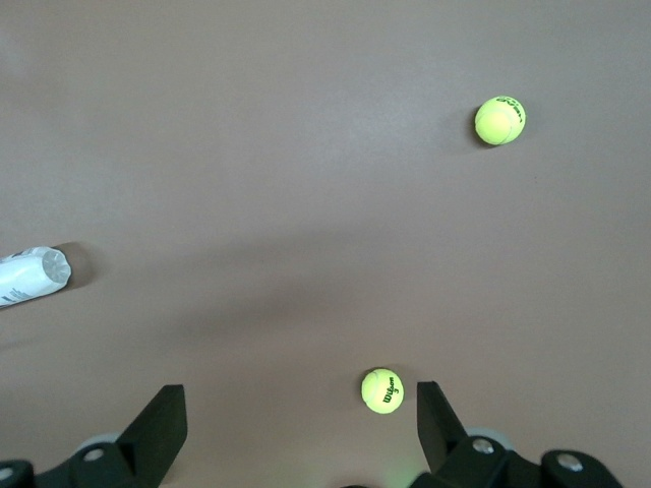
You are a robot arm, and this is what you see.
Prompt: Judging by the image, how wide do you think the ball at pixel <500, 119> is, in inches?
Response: Roughly 2.6in.

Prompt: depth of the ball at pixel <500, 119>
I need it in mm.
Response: Roughly 534mm.

